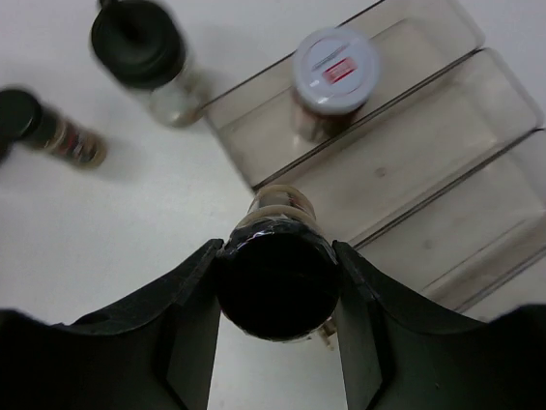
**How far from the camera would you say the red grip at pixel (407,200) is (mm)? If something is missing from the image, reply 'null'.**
null

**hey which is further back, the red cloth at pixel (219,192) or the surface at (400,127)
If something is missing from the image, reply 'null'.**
null

**what is distance of the surface at (328,69) to the camera
Answer in mm.**
about 263 mm

